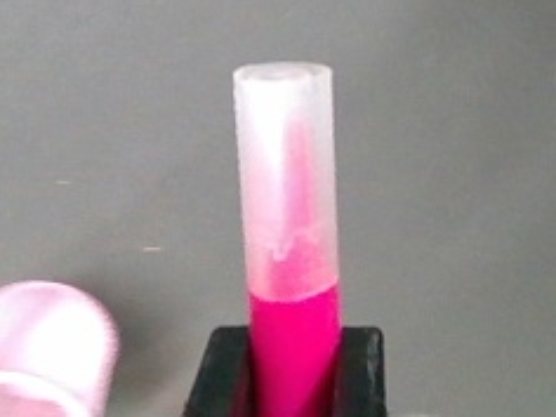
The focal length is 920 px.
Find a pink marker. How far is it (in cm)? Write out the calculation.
Location: (283, 100)
Opposite edges: (253, 348), (338, 345)
Apparent size = √((338 − 253)² + (348 − 345)²) = 85 px
Actual size ≈ 1.4 cm
Distance from the camera = focal length × actual size / apparent size = 920 × 1.4 / 85 = 15.2 cm
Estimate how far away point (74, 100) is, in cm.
50.6
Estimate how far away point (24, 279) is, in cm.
53.4
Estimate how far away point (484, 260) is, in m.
0.565
